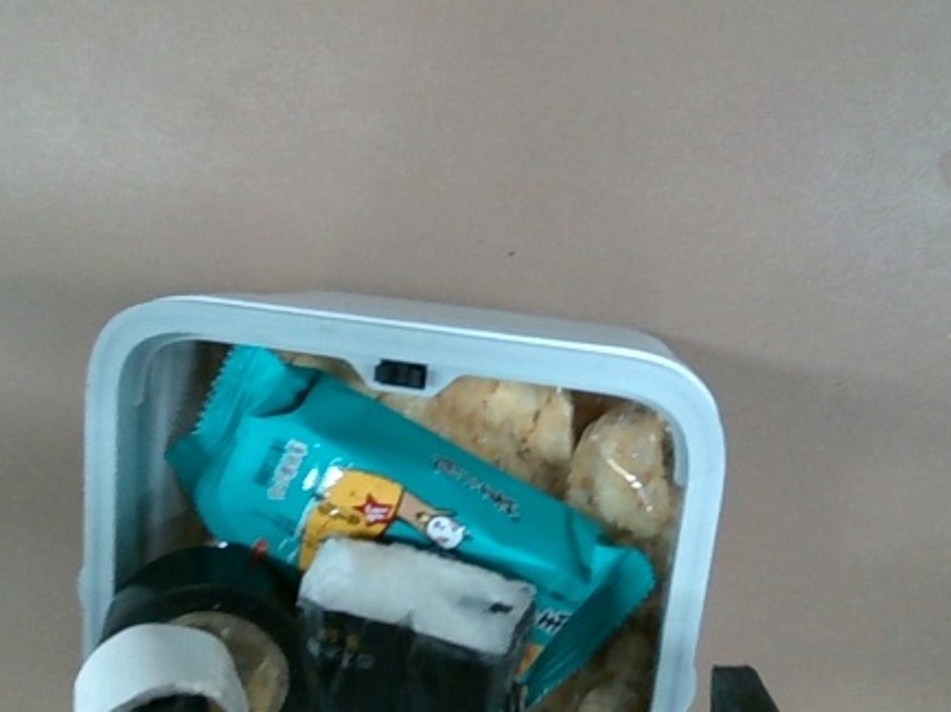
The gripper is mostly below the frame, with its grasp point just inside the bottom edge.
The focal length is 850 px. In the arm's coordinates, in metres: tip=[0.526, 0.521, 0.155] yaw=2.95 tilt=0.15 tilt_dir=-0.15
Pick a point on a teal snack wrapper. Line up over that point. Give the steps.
Teal snack wrapper: at (296, 461)
Spot straight below the gripper: (476, 650)
Offset right in the picture ≈ -0.046 m
Offset up in the picture ≈ 0.035 m
Picture right, in the arm's axes = (cos(yaw), sin(yaw)) = (cos(2.95), sin(2.95)) = (-0.982, 0.190)
Picture up, in the arm's axes = (-sin(yaw), cos(yaw)) = (-0.190, -0.982)
Move = offset right * picture right + offset up * picture up = -0.046 * (-0.982, 0.190) + 0.035 * (-0.190, -0.982) = (0.039, -0.043) m
Goal = tip + move = (0.526, 0.521) + (0.039, -0.043) = (0.565, 0.478) m
Distance to move = sqrt(0.039^2 + (-0.043)^2) = 0.058 m
Lined up to begin with (within 0.02 m)? 0.058 >= 0.02, so no
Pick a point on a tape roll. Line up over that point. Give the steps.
Tape roll: at (228, 592)
Spot straight below the gripper: (476, 650)
Offset right in the picture ≈ -0.061 m
Offset up in the picture ≈ 0.005 m
Picture right, in the arm's axes = (cos(yaw), sin(yaw)) = (cos(2.95), sin(2.95)) = (-0.982, 0.190)
Picture up, in the arm's axes = (-sin(yaw), cos(yaw)) = (-0.190, -0.982)
Move = offset right * picture right + offset up * picture up = -0.061 * (-0.982, 0.190) + 0.005 * (-0.190, -0.982) = (0.059, -0.017) m
Goal = tip + move = (0.526, 0.521) + (0.059, -0.017) = (0.585, 0.504) m
Distance to move = sqrt(0.059^2 + (-0.017)^2) = 0.061 m
Lined up to begin with (within 0.02 m)? 0.061 >= 0.02, so no
